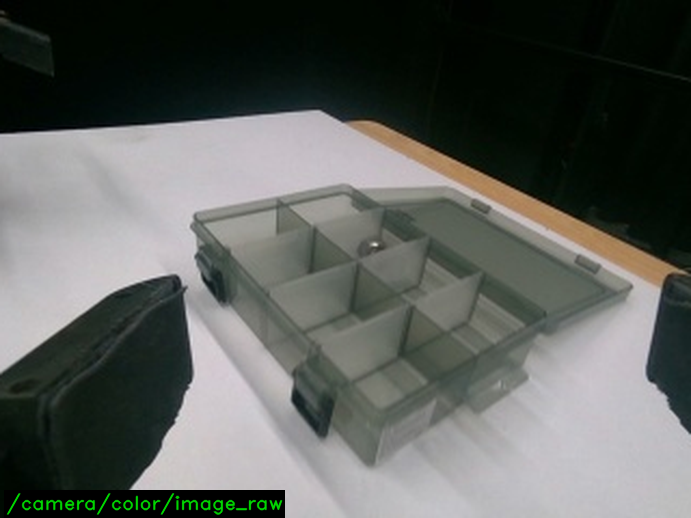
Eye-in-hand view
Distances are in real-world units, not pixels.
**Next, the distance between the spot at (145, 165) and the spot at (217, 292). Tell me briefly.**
23.5 cm

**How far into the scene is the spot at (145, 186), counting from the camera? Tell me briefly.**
Roughly 43.4 cm from the viewpoint.

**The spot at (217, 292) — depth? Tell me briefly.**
Roughly 30.0 cm from the viewpoint.

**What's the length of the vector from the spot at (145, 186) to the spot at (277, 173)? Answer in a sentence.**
It's about 12.5 cm.

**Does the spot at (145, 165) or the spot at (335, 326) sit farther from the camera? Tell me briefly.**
The spot at (145, 165), I'd say.

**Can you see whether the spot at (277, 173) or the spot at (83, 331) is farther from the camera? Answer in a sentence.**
The spot at (277, 173) lies farther out.

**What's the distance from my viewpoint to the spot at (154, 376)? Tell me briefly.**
Roughly 7.5 cm.

